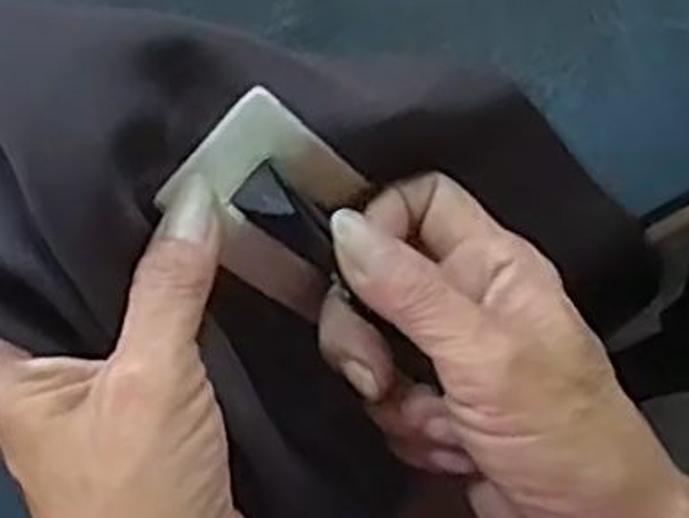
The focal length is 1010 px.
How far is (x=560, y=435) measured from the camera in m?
0.244

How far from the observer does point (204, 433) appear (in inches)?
9.06

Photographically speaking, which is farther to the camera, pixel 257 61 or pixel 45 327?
pixel 257 61

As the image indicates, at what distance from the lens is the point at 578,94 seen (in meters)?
0.379

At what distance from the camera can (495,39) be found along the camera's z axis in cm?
38.5

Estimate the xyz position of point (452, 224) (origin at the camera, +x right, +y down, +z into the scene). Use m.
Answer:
(0.030, -0.010, 0.284)

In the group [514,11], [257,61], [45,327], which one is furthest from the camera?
[514,11]

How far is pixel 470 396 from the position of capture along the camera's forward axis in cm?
24.7

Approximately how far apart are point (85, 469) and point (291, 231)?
0.080 metres

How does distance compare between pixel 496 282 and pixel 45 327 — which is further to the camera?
pixel 496 282

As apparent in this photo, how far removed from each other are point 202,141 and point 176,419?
0.073 metres

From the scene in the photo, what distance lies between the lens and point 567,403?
0.246m

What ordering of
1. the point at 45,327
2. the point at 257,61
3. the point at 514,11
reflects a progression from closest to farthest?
the point at 45,327, the point at 257,61, the point at 514,11

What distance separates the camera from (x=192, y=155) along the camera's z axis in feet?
0.850

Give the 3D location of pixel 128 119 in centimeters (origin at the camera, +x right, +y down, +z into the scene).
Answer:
(-5.3, -3.4, 24.4)

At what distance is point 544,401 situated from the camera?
0.245 meters

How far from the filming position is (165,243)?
248 millimetres

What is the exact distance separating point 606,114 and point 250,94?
0.171 meters

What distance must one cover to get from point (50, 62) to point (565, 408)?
14.8 centimetres

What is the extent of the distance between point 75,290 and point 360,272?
7.1 cm

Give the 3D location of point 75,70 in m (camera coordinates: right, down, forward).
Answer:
(-0.065, -0.046, 0.239)

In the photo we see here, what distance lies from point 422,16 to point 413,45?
14 mm

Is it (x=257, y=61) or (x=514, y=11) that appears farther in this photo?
(x=514, y=11)
